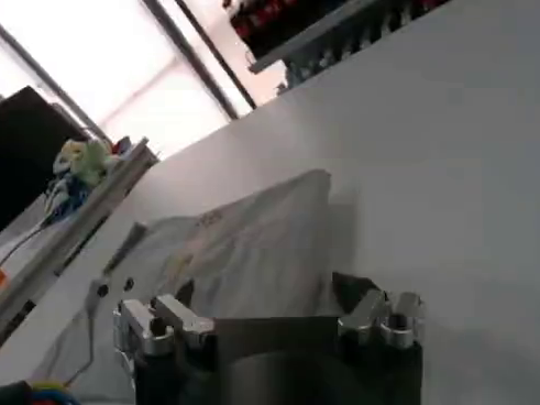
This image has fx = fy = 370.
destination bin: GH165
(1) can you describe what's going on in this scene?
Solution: a gripper with metal and black parts is over a pale work surface with a crumpled grey item lying on it. bright panels with dark frames show in the background, along with some colourful clutter off to the left. the whole view is tilted.
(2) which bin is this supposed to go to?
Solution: GH165
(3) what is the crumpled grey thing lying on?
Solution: a pale tabletop
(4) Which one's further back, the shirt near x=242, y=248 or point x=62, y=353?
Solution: point x=62, y=353
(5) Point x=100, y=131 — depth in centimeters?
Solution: approximately 297 cm
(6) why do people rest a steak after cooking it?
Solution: resting helps the meat hold on to its juices when it's cut.
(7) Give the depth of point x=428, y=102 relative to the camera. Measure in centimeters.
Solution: approximately 32 cm
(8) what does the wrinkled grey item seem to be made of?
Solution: it looks like it's made of soft fabric.
